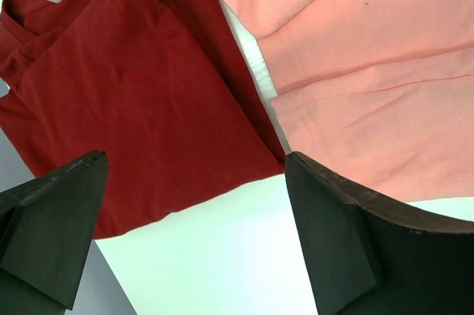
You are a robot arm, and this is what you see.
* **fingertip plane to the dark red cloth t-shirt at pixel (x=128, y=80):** 0.119 m
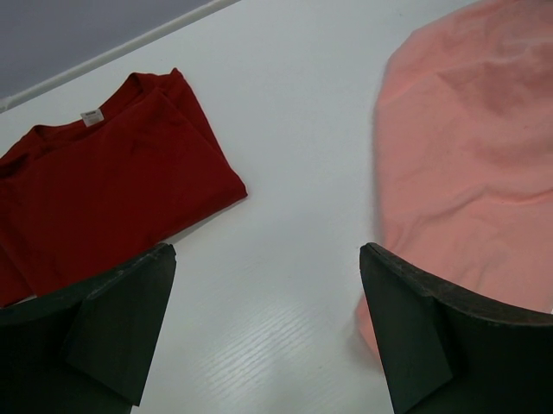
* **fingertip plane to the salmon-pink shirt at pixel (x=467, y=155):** 0.211 m
